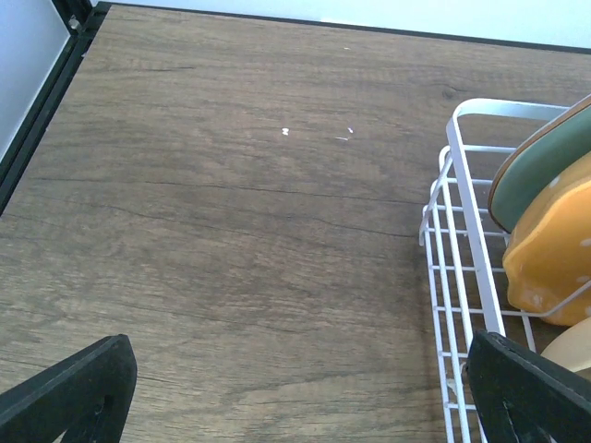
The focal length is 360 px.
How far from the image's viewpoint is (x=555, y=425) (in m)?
0.064

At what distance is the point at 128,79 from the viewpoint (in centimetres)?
35.7

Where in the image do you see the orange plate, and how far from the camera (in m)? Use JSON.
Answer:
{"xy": [554, 249], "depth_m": 0.208}

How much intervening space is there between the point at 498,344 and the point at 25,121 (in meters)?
0.460

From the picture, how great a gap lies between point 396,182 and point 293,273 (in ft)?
0.410

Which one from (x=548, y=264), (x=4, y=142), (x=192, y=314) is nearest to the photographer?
(x=548, y=264)

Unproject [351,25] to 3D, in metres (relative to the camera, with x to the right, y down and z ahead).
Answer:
(0.063, -0.243, 0.437)

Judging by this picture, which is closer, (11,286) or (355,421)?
(355,421)

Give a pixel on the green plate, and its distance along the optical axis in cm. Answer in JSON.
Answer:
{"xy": [541, 161], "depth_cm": 19.5}

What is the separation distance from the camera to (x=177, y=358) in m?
0.240

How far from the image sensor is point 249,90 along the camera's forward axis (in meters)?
0.359

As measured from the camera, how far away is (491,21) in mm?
430

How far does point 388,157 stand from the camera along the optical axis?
0.330 metres

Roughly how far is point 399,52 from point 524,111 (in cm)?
23.1

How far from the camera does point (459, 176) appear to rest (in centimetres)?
18.6

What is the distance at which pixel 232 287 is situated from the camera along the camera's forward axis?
26.5cm

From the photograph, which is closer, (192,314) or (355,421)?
(355,421)

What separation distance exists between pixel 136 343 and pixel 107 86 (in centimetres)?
25.4

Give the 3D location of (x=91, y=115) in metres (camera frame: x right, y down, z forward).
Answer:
(-0.192, -0.101, 0.332)
